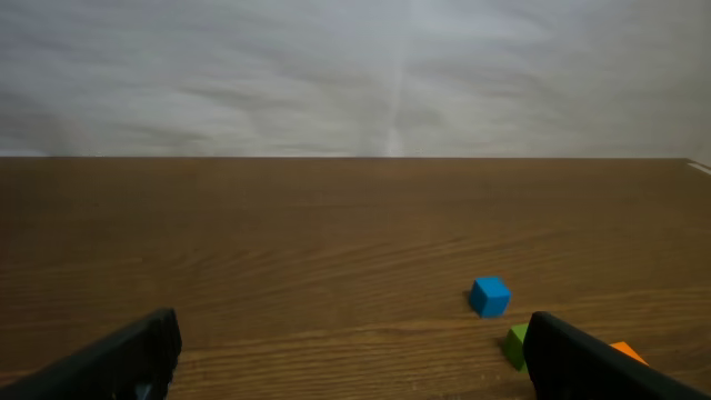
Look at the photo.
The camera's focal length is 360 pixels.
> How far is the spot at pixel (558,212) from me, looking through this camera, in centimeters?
55.8 centimeters
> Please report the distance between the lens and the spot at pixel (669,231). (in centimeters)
54.4 centimeters
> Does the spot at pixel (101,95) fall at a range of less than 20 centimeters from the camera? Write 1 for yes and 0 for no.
0
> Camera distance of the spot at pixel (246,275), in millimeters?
371 millimeters
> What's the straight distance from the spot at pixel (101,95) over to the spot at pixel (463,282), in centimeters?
56.0 centimeters
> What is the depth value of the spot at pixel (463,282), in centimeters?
39.4 centimeters
